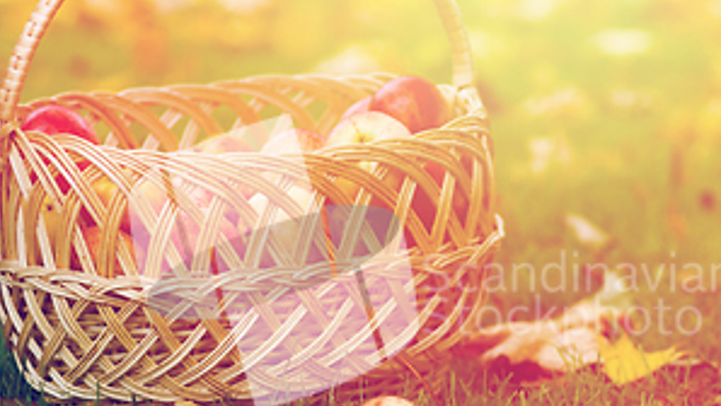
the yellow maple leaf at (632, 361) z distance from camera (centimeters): 101.3
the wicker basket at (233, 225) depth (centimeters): 90.3
